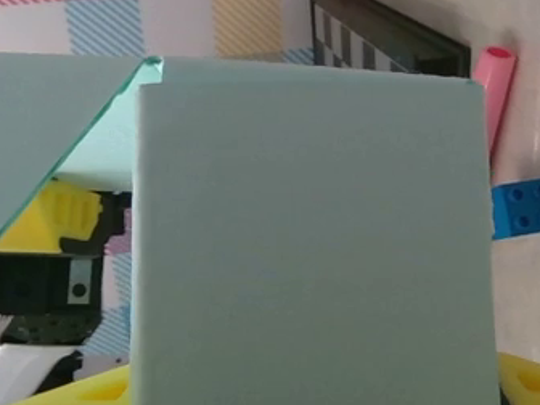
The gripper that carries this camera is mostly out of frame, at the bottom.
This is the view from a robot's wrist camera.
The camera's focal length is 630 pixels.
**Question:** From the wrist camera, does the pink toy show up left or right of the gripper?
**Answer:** right

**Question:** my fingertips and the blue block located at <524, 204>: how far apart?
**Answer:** 0.303m

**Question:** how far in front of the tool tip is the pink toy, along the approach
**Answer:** 0.309m

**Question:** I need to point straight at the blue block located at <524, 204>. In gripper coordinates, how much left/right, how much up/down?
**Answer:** right by 0.124m / down by 0.118m

